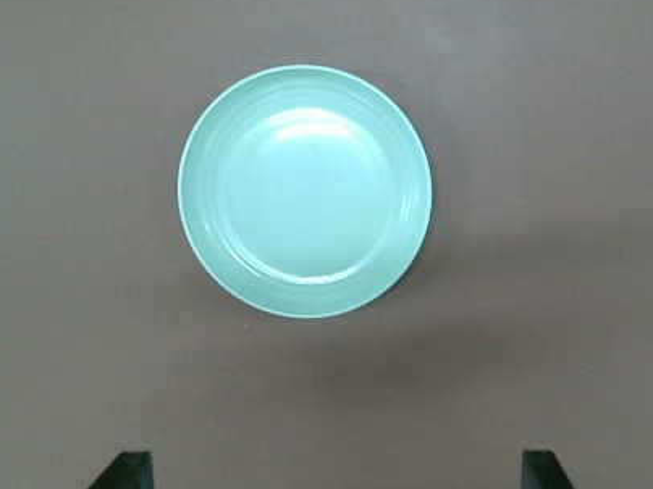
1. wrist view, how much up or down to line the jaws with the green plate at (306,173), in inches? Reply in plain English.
3.0 inches up.
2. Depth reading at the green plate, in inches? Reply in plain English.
About 19.8 inches from the camera.
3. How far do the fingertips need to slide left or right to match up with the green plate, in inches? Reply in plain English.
About 1.9 inches to the left.
